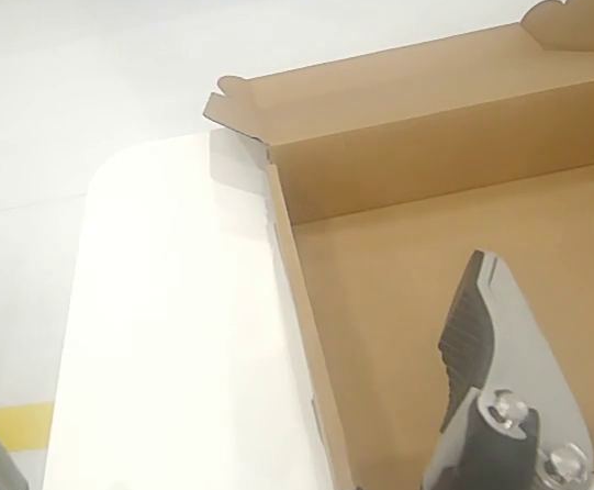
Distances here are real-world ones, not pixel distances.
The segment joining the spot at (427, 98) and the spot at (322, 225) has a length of 12.8 centimeters.
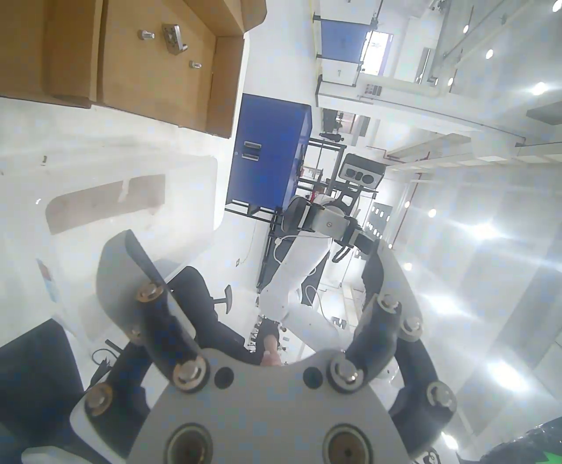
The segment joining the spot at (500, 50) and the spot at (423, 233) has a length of 323.6 centimeters.
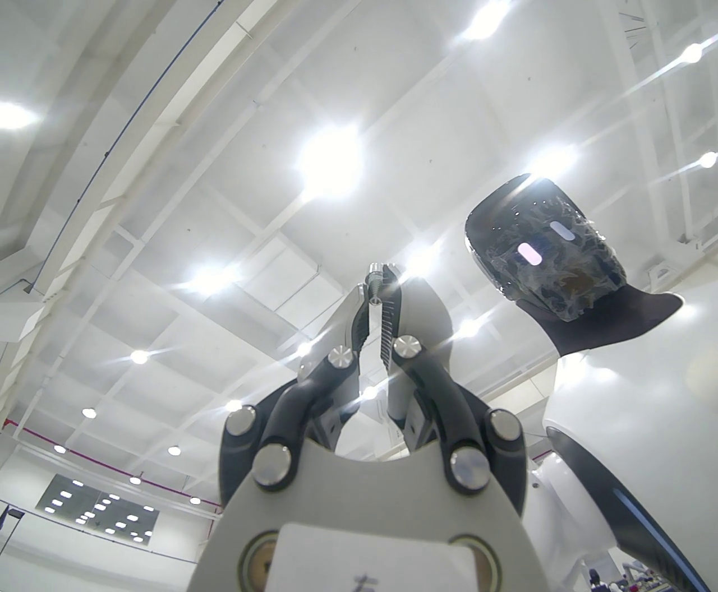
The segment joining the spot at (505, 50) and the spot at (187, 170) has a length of 326.9 centimeters.
